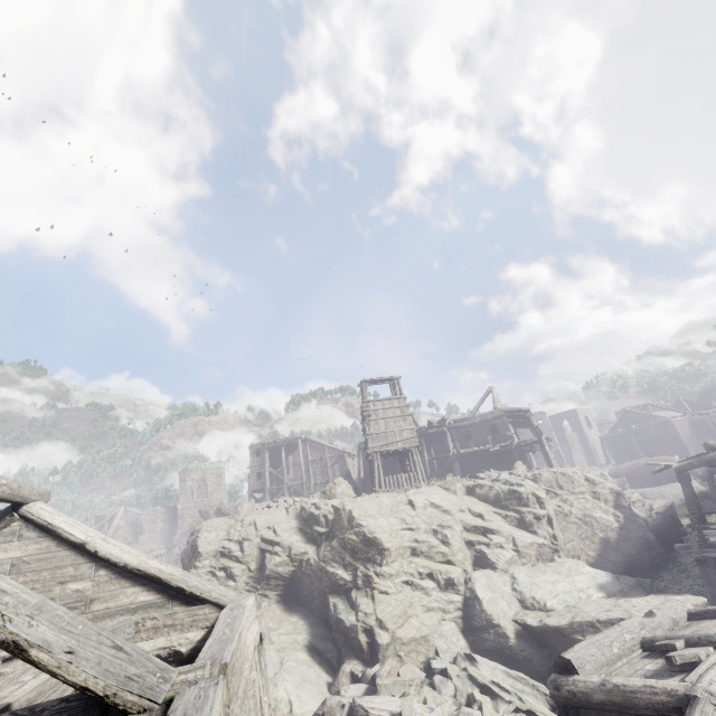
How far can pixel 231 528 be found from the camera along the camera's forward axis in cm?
1772

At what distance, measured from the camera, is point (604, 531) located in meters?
18.5

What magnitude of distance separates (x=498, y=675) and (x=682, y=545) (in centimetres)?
882

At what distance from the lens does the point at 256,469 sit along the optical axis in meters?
44.3

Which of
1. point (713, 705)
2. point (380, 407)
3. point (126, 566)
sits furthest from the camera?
point (380, 407)

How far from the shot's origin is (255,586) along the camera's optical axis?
15727 mm

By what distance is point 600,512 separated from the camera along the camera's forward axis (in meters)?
18.9

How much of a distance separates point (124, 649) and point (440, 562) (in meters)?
14.2

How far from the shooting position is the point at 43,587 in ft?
23.1

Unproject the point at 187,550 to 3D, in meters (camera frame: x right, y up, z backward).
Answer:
(-8.73, -9.87, -18.31)

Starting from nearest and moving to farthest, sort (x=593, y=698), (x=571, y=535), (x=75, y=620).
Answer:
(x=75, y=620) → (x=593, y=698) → (x=571, y=535)

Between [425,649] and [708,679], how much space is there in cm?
953

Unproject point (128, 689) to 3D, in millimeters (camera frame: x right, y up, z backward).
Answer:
(-2106, -3038, -3279)

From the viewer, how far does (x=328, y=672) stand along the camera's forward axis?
500 inches

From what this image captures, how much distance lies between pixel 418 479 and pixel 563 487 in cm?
870

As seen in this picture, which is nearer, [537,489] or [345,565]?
[345,565]

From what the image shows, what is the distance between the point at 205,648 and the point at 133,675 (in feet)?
4.11

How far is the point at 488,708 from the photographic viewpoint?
982 cm

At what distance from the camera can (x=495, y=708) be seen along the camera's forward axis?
9914 mm

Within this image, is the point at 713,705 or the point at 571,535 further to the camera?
the point at 571,535

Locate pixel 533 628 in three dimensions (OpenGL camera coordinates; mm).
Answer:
(5838, -9009, -11938)

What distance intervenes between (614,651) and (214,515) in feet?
130

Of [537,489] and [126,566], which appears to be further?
[537,489]
